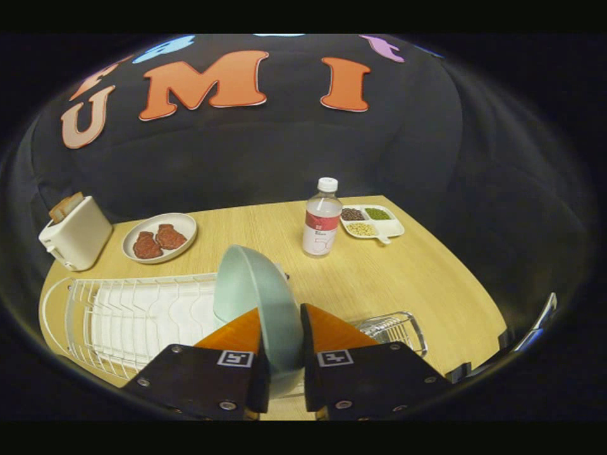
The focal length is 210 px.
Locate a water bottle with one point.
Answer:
(322, 220)

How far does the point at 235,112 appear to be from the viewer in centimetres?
47.2

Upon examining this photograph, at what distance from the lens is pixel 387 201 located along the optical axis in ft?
2.103

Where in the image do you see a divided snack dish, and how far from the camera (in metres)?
[373,222], 0.495 metres

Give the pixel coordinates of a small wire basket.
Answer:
(394,330)

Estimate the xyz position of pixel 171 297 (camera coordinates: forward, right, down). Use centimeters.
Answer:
(28.0, -22.1, 13.5)

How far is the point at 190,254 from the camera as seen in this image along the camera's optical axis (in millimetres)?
386

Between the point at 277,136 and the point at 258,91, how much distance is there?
0.564 ft

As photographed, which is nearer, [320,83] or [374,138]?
[320,83]

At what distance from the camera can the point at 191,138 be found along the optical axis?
48.2cm

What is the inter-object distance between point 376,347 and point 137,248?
1.619ft

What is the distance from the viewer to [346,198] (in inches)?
25.18

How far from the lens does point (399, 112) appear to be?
0.553 m

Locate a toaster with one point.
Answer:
(74,233)

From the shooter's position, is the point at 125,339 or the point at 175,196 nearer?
the point at 125,339

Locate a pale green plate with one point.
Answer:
(255,297)

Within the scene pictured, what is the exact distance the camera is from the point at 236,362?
0.062 meters

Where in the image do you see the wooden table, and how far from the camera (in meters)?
[406,284], 0.345 meters

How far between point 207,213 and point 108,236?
1.035 ft

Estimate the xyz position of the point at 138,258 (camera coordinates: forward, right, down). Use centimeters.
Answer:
(33.3, -34.8, 7.4)

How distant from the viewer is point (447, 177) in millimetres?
692

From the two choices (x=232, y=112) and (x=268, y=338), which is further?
(x=232, y=112)

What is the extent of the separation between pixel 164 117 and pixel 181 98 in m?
0.082
